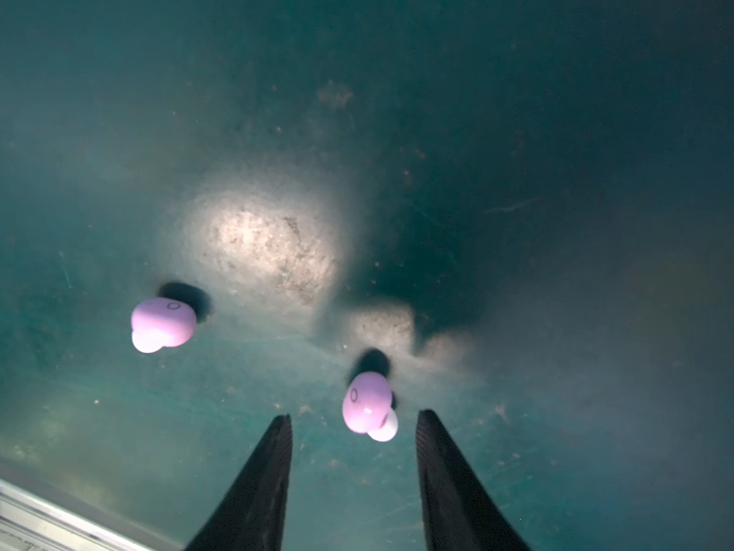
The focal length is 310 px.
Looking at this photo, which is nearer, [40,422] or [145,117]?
[145,117]

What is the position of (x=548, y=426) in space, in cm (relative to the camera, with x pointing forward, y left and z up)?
(12.4, -6.6, -5.2)

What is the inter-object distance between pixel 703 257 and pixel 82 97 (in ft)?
0.62

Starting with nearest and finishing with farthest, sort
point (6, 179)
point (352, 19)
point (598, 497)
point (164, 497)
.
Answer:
point (352, 19) < point (6, 179) < point (598, 497) < point (164, 497)

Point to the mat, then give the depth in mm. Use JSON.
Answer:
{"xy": [569, 191], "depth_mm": 88}

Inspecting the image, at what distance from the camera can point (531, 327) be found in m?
0.11

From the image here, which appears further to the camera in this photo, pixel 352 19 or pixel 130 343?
pixel 130 343

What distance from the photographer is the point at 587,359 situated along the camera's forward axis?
0.362 feet

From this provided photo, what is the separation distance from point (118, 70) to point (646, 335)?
0.18m

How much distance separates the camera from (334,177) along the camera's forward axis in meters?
0.09

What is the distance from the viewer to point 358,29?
0.07 metres

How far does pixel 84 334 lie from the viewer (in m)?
0.13

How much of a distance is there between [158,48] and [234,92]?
24mm

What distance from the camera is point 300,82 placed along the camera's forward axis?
81 mm

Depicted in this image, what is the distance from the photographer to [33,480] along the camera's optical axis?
18.0 cm

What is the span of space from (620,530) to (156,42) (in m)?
0.24

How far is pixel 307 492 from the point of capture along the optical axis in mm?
156

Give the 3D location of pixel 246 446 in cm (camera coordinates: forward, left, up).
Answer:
(14.6, 5.7, -7.4)
